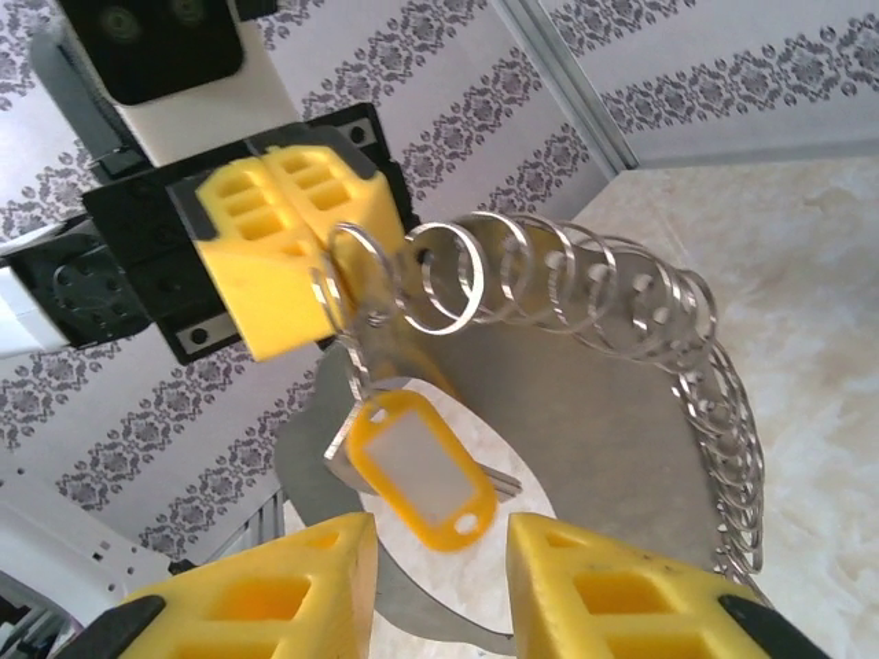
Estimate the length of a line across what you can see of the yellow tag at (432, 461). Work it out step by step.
Real span ≈ 2.0 cm
Edge pixels: (388, 500), (458, 440)
Span in the image = √((458 - 388)² + (500 - 440)²) = 92 px
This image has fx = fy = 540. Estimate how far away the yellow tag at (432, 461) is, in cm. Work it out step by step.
Distance = focal length · real span / span in the image = 540 · 2.0 / 92 = 11.7 cm
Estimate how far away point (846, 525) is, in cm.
28.8
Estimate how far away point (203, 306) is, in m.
0.19
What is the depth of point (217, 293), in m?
0.19
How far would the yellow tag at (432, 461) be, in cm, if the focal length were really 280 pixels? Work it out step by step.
Distance = focal length · real span / span in the image = 280 · 2.0 / 92 = 6.1 cm
